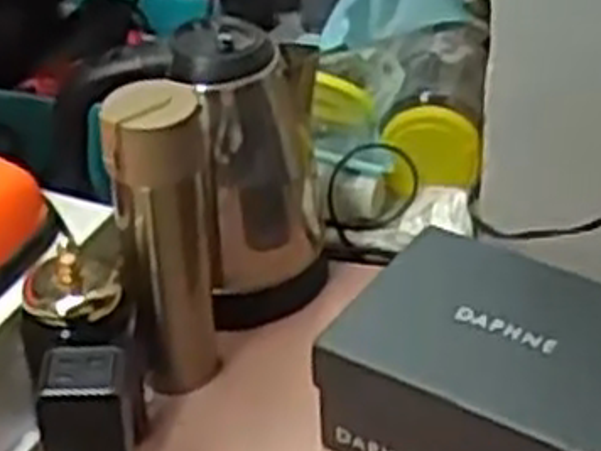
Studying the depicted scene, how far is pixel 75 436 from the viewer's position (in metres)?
0.772

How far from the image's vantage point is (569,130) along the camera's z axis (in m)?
1.079

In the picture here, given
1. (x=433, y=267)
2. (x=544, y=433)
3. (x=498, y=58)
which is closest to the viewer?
(x=544, y=433)

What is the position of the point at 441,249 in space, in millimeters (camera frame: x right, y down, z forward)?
(101, 17, 909)

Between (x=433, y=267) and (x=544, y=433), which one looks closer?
(x=544, y=433)

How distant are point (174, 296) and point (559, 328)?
0.908ft

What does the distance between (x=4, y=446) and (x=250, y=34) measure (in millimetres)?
347

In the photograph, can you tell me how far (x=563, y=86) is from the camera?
1069mm

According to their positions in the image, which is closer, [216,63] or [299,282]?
[216,63]

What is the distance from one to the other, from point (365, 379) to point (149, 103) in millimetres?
229

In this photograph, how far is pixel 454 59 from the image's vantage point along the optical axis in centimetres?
118.4

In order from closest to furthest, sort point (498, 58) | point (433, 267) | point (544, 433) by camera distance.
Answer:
1. point (544, 433)
2. point (433, 267)
3. point (498, 58)

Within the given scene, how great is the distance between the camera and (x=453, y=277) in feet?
2.855

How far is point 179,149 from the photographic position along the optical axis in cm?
81.9

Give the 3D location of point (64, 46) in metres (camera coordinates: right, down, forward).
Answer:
(-0.212, -0.161, 1.115)

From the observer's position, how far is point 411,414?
0.816 meters

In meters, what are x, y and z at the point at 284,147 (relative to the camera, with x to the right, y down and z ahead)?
(-0.013, -0.061, 0.991)

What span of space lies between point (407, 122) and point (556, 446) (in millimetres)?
392

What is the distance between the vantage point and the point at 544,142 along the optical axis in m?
1.070

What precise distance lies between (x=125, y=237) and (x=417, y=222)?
29.9cm

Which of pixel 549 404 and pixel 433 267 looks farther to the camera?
pixel 433 267

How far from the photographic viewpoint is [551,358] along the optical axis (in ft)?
2.665

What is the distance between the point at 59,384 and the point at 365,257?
0.389 m
